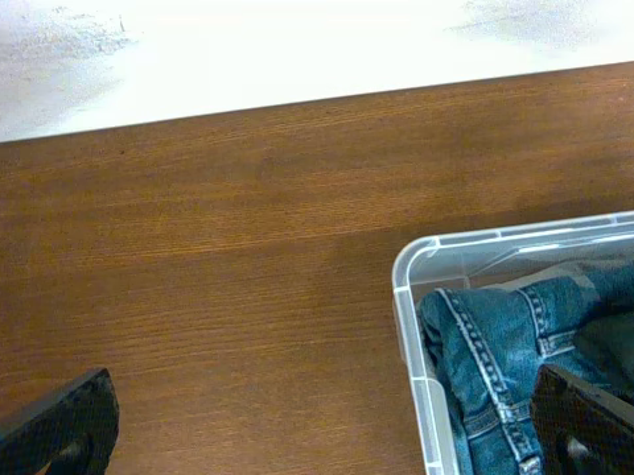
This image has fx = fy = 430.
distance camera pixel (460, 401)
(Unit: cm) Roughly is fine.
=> It's 30 cm away.
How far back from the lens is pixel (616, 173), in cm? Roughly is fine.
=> Close to 44 cm.
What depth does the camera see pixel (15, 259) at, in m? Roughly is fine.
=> The depth is 0.43 m.
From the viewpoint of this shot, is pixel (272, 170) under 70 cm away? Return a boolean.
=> true
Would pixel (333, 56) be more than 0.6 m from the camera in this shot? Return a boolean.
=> false
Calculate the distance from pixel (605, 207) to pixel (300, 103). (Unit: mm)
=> ~335 mm
